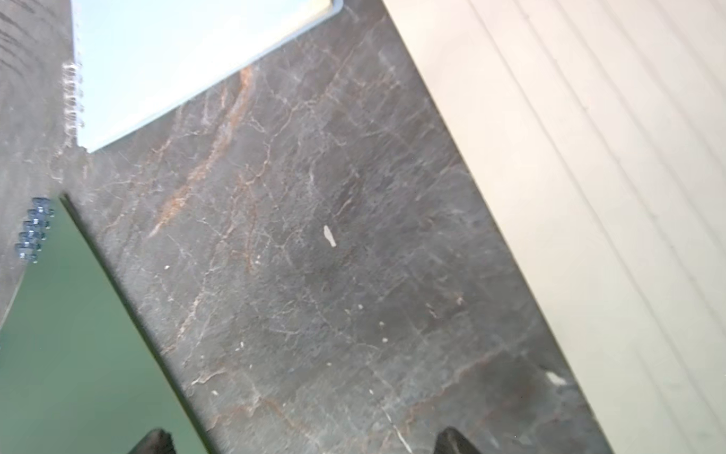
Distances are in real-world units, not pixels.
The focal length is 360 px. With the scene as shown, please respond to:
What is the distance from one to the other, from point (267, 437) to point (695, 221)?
0.153 m

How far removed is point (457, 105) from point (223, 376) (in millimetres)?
142

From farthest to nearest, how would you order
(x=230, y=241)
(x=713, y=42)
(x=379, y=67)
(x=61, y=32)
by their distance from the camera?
(x=61, y=32) → (x=230, y=241) → (x=379, y=67) → (x=713, y=42)

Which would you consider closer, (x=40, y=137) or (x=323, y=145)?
(x=323, y=145)

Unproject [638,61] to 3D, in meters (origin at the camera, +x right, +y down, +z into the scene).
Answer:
(0.071, -0.040, 0.110)

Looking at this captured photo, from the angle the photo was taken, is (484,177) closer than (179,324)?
Yes

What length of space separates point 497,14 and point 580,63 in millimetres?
29

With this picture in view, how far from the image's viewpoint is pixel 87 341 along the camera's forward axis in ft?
0.649

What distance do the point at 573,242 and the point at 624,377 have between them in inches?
1.36

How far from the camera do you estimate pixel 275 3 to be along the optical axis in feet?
0.498

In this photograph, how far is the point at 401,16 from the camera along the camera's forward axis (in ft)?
0.442

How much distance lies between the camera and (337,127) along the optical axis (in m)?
0.143

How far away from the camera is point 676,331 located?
101mm

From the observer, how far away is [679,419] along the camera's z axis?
0.099 meters

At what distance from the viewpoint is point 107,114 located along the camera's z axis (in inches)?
7.56

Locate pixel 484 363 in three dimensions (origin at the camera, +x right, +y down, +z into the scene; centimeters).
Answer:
(3.6, 4.0, 11.6)

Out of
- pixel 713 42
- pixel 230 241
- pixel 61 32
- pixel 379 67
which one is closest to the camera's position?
pixel 713 42

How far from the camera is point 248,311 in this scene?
15.2cm

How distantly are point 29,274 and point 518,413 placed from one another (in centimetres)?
32.4

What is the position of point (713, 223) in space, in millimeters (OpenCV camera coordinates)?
(82, 0, 101)

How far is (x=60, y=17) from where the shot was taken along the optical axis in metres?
0.240

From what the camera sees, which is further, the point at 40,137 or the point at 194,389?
the point at 40,137
